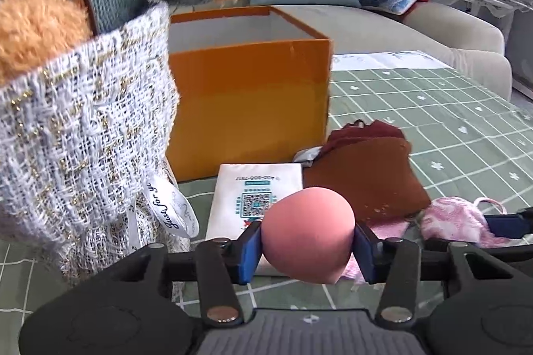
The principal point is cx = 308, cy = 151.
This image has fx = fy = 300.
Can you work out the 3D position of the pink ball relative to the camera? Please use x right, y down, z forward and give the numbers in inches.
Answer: (0.0, 1.2, 4.7)
